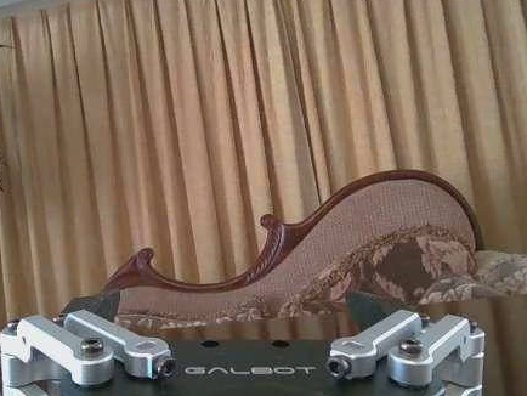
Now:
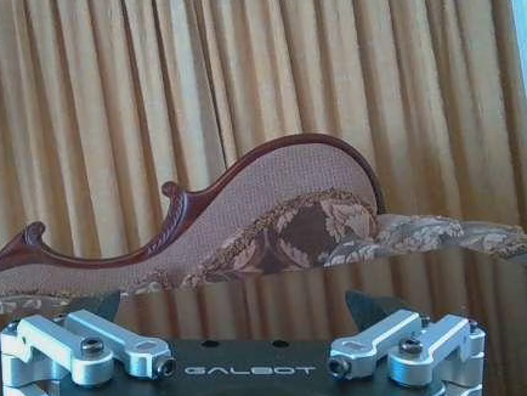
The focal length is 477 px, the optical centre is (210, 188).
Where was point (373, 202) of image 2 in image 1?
[471, 239]
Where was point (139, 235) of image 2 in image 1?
[235, 263]
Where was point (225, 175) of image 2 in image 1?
[320, 209]
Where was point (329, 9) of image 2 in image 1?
[424, 45]
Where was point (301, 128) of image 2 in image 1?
[396, 164]
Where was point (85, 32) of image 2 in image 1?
[189, 75]
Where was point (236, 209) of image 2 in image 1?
[331, 242]
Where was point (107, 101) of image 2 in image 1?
[208, 137]
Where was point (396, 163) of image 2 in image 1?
[496, 197]
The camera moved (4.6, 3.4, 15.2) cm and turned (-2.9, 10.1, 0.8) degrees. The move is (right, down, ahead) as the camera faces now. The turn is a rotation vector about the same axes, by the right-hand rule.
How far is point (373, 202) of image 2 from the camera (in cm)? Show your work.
Same point in image 1: (471, 239)
Lens distortion: small
Corrected for the turn = (471, 239) rotated by (2.9, -10.1, -0.8) degrees = (370, 209)
Parallax in y = 209 - 202 = 7 px, too small to triangulate
Estimated depth ≈ 181.1 cm
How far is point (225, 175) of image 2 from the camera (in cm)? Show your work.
Same point in image 1: (320, 209)
Lens distortion: small
Corrected for the turn = (320, 209) rotated by (2.9, -10.1, -0.8) degrees = (234, 184)
Parallax in x = 234 - 225 = 9 px, too small to triangulate
Estimated depth ≈ 190.1 cm
